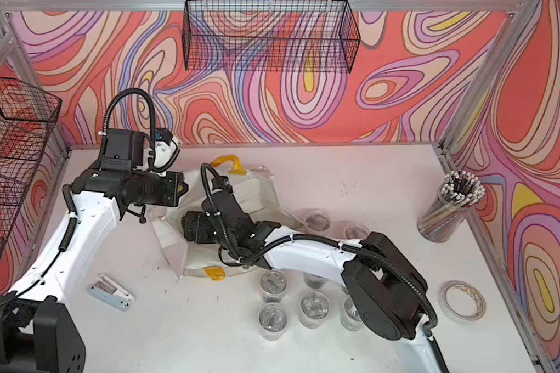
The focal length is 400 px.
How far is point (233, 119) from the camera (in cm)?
119.6
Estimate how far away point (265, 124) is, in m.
1.213
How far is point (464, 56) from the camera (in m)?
1.039
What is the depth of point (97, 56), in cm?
102.8
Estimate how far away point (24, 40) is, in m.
0.987
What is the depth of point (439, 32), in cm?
99.0
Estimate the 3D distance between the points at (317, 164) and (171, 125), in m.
0.457
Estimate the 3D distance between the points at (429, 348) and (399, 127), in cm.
79.0
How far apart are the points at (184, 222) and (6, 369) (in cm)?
45.1
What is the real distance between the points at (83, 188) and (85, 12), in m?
0.564
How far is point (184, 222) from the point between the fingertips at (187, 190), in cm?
7.1
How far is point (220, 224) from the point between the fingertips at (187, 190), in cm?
14.8
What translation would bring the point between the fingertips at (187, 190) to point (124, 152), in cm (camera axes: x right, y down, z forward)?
-7.6, -6.4, -19.9
